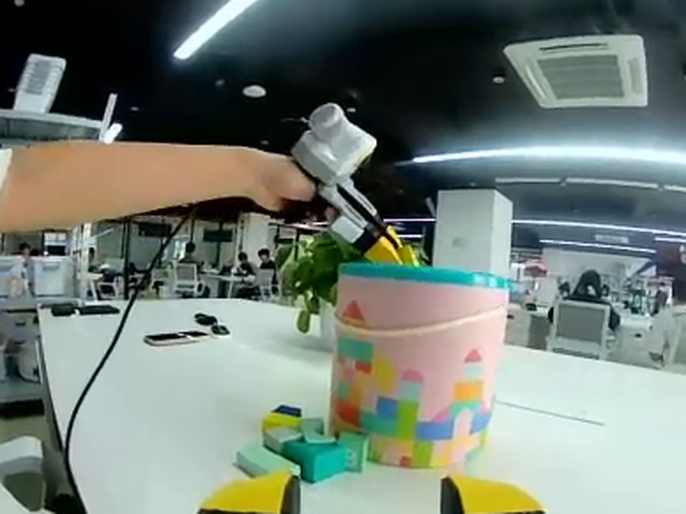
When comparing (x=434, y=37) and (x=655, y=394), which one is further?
(x=434, y=37)

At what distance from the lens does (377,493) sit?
0.277 meters

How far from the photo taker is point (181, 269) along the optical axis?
6.000 meters

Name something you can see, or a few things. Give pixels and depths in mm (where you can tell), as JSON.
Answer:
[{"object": "pink bucket", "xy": [412, 368], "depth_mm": 330}, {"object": "white table", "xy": [681, 500]}]

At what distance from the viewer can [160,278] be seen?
20.813 ft

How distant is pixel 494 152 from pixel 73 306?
4207 millimetres

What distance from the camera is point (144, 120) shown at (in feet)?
12.700

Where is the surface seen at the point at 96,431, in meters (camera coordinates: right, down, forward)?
(-0.285, 0.186, 0.318)

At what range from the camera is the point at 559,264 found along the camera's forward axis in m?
5.193

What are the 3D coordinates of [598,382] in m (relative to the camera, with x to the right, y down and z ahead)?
(0.580, 0.264, 0.660)

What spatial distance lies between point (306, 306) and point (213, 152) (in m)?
0.565

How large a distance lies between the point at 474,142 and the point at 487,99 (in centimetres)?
97.5

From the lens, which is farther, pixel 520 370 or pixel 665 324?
pixel 665 324

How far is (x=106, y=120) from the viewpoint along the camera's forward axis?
186.4 centimetres

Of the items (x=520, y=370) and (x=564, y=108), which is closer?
(x=520, y=370)

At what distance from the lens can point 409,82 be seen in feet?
9.840

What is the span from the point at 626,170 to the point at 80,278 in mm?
5734

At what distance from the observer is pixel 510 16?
74.36 inches
